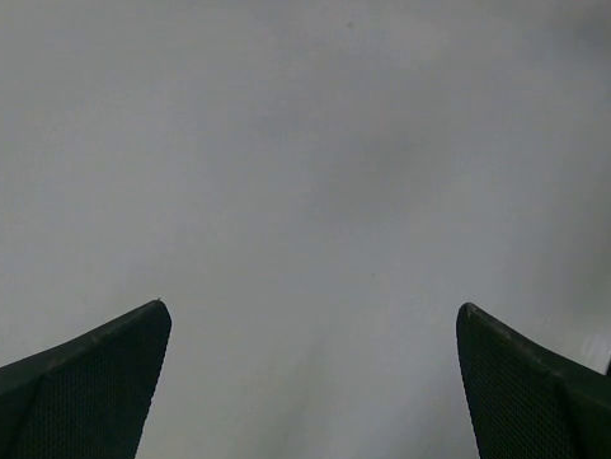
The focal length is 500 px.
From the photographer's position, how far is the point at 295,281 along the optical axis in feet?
1.102

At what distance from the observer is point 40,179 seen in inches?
14.84

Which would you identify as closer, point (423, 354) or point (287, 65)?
point (423, 354)

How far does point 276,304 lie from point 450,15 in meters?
0.392

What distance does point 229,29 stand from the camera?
1.647ft

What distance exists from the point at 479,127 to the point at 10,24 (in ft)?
1.453

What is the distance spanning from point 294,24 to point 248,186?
0.716 ft

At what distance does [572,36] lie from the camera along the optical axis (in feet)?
1.749

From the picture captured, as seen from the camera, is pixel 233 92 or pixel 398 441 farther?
pixel 233 92

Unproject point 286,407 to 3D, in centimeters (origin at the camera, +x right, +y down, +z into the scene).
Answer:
(-1.1, 10.4, 28.6)

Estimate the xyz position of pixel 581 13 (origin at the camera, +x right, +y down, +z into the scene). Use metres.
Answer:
(0.313, -0.245, 0.562)

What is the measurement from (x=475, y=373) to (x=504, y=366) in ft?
0.075

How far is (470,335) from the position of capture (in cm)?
13.4

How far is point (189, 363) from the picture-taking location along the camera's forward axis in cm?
29.9

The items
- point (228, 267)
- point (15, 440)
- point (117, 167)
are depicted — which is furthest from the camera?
point (117, 167)

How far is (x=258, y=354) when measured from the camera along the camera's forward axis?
30.4 cm

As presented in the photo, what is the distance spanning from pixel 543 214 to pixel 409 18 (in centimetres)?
26.8

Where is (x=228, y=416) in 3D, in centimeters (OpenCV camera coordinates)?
(-4.4, 10.7, 28.1)

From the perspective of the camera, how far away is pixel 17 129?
40.7cm

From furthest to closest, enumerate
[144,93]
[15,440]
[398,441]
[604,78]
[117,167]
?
[604,78], [144,93], [117,167], [398,441], [15,440]

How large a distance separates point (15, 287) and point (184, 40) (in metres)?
0.281

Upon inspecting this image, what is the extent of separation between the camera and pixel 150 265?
1.108ft

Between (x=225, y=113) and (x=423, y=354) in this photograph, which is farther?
(x=225, y=113)
